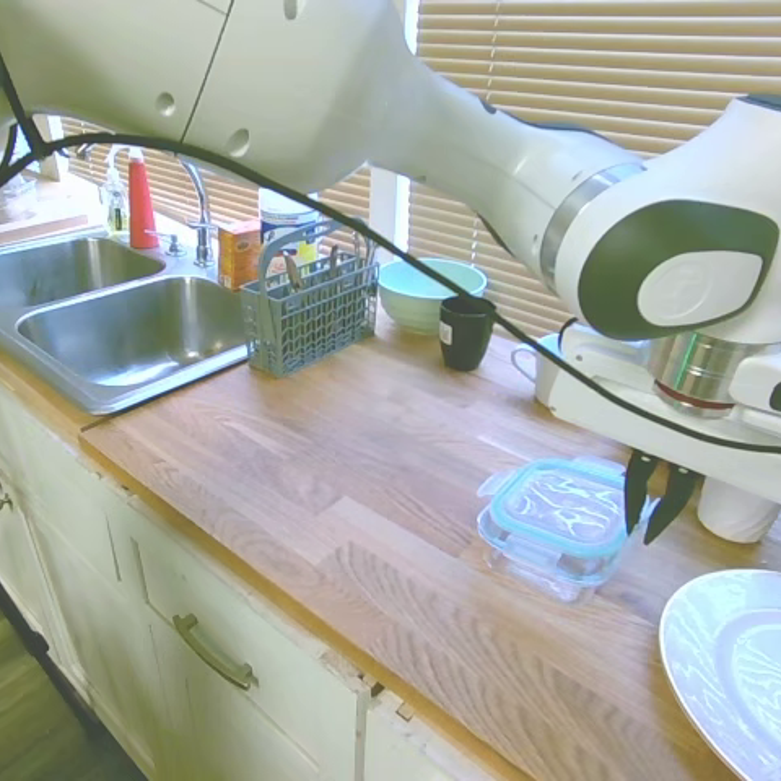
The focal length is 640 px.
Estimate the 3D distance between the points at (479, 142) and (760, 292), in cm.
18.2
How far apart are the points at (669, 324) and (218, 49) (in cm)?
26.8
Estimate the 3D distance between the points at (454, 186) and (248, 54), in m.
0.21
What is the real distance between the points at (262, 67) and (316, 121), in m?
0.03
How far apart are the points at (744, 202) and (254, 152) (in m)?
0.26
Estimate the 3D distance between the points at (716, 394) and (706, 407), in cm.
2.1
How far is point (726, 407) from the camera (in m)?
0.43
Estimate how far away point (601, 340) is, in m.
0.49
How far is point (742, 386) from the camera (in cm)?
40.5
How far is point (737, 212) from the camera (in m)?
0.33
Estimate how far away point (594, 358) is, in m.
0.49
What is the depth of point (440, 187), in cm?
41.5
